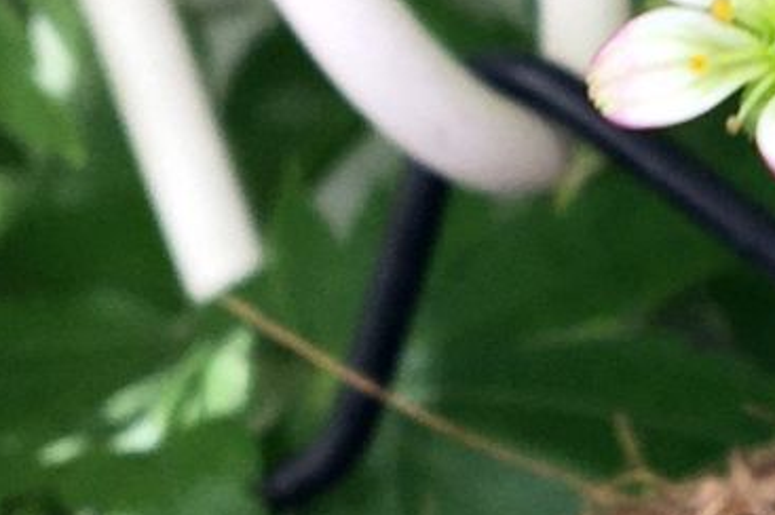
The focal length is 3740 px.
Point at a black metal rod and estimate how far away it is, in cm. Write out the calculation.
Position in the image: (370, 345)
Opposite edges: (303, 503), (436, 174)
Size in pixels = √((436 - 303)² + (503 - 174)²) = 355 px
Real size ≈ 2.3 cm
Distance = focal length · real size / size in pixels = 3740 · 2.3 / 355 = 24.2 cm
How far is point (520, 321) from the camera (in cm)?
27.4
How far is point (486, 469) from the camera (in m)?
0.263
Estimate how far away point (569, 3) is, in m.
0.255
